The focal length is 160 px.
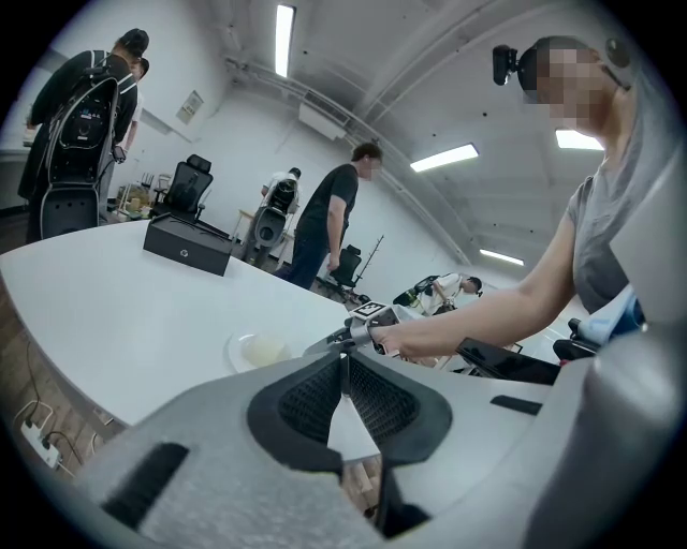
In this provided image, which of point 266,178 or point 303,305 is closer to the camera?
point 303,305

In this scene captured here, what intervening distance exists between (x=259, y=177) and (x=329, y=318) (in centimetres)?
338.7

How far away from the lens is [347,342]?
273 millimetres

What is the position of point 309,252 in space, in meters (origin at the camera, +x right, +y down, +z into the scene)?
(-0.237, -0.148, 1.131)

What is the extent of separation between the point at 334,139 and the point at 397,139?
1325 mm

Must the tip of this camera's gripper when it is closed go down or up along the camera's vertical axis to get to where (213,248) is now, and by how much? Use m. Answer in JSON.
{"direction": "up", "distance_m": 0.121}

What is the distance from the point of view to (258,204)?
2.88m

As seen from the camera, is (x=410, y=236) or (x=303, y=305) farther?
(x=410, y=236)

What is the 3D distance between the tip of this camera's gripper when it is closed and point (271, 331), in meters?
0.29

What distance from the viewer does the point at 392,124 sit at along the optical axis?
2.42m

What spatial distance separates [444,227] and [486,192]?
1.65 m

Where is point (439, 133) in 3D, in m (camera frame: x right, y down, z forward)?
(1.671, -2.438, 2.057)

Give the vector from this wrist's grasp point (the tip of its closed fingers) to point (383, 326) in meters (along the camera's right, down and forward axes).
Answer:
(0.068, 0.047, 0.184)

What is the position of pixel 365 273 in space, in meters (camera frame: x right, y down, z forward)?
(0.555, 0.013, 4.041)

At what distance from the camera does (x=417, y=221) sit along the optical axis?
4124mm

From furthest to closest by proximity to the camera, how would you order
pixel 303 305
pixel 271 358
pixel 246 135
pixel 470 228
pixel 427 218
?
pixel 470 228, pixel 427 218, pixel 246 135, pixel 303 305, pixel 271 358

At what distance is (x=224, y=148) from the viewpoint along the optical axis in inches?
90.16

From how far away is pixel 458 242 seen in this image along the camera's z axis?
4.55 metres

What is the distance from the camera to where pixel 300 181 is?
3.00 metres

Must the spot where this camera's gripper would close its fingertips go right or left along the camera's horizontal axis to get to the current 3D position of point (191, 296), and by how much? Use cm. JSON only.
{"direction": "left", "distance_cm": 32.3}

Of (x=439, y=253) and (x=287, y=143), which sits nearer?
(x=287, y=143)

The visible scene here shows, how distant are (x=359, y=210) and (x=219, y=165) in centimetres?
308.5

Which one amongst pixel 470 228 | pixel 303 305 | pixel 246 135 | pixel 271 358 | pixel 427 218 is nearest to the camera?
pixel 271 358

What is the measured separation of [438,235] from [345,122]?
3.97 metres

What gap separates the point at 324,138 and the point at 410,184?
221.9 centimetres

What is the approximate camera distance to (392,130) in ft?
8.40

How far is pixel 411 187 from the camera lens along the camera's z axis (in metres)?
3.50
